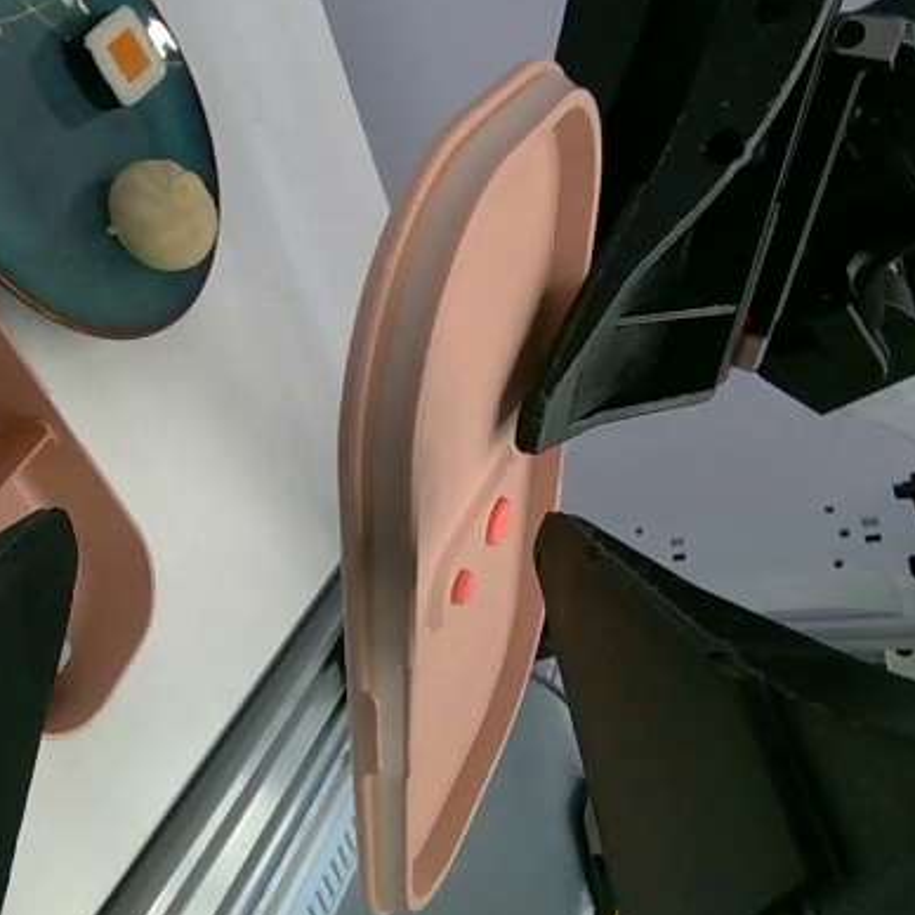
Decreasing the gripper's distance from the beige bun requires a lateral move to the left.
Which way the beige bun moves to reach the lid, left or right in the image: right.
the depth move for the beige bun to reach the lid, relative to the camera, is closer
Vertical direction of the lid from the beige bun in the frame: down
